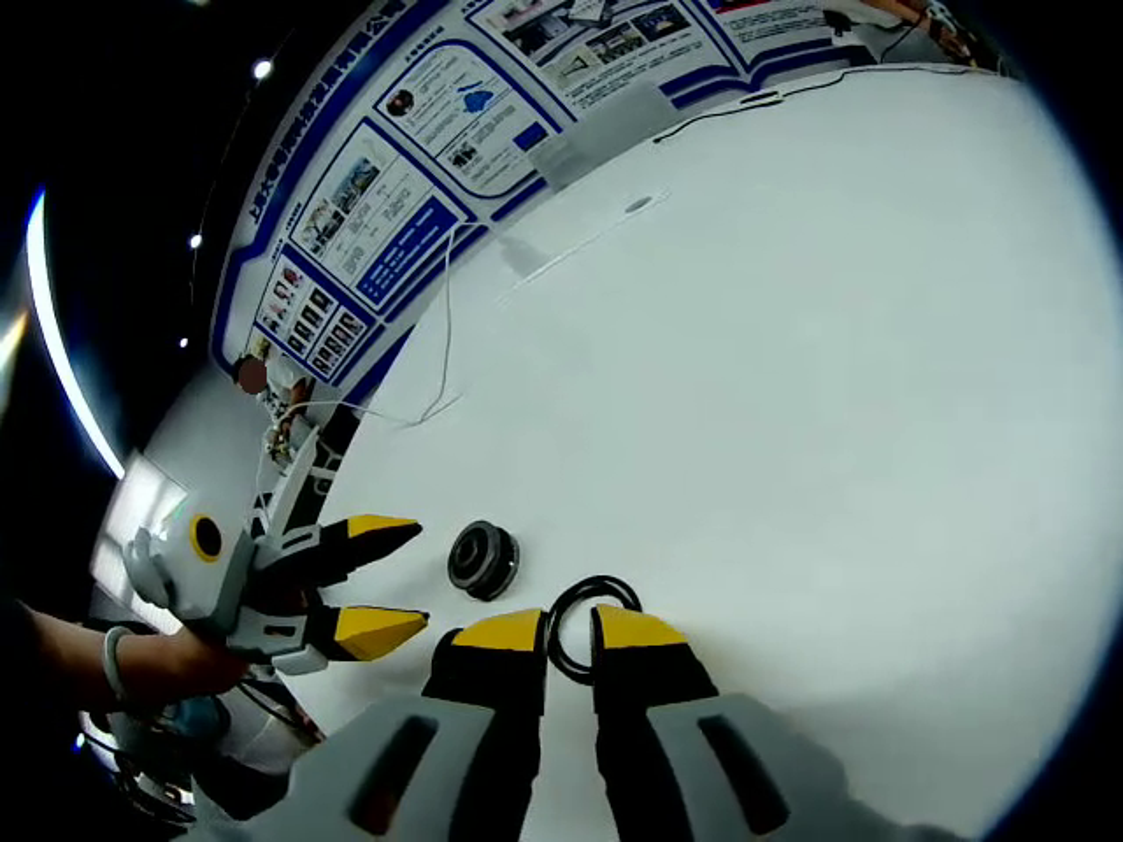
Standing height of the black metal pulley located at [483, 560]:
0.8 inches
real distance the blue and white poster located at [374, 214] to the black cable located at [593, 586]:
103.7 inches
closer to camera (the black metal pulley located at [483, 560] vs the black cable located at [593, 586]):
The black cable
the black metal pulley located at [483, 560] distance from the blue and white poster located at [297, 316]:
136.3 inches
